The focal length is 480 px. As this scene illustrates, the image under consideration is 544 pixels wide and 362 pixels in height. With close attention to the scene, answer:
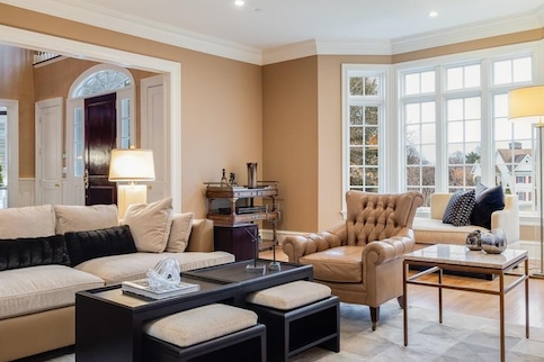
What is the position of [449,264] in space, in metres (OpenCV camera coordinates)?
(1.07, 0.50, 2.86)

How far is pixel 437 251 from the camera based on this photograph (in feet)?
10.6

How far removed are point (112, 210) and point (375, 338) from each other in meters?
2.37

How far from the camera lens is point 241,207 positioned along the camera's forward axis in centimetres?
675

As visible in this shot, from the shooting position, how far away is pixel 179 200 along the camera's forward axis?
6.19 m

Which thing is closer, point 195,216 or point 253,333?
point 253,333

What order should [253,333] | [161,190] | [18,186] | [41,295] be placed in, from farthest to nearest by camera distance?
1. [18,186]
2. [161,190]
3. [41,295]
4. [253,333]

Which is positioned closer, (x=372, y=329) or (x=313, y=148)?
(x=372, y=329)

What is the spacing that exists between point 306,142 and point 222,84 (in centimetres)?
143

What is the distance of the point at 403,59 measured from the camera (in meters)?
6.68

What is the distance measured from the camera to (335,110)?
6.76 meters

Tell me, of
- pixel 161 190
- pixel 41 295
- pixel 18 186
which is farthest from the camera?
pixel 18 186

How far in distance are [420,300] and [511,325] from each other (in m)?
0.85

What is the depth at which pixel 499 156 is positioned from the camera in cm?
601

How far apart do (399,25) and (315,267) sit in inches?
148

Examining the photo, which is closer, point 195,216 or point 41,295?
point 41,295

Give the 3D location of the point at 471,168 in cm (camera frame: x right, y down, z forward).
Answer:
(258, -17, 620)

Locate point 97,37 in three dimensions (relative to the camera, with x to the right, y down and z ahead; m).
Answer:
(-1.93, -1.59, 5.42)

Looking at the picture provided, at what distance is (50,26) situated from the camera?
198 inches

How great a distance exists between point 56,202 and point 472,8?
6757 mm

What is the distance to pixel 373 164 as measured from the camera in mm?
6850

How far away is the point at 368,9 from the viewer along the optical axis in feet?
17.9

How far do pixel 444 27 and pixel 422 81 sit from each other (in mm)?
775
